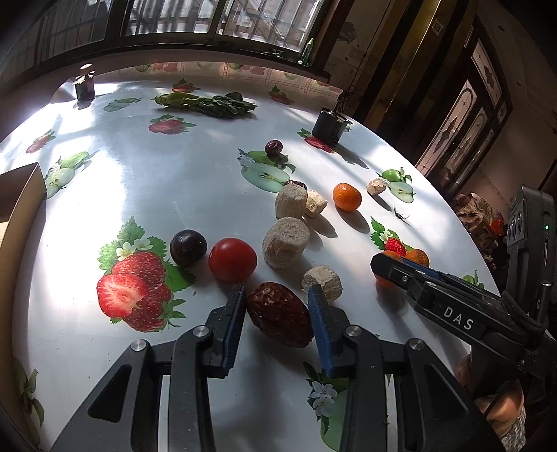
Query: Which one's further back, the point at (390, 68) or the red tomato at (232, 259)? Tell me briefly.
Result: It would be the point at (390, 68).
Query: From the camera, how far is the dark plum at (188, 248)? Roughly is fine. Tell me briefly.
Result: About 134 mm.
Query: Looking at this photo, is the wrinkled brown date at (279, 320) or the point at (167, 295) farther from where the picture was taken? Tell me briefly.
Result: The point at (167, 295) is deeper.
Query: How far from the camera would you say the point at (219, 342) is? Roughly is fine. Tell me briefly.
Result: The depth is 72 mm.
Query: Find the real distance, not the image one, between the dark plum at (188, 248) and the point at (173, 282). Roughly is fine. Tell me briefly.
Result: Around 26 mm, point to point.
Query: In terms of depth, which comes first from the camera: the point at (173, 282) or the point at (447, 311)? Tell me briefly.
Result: It's the point at (447, 311).
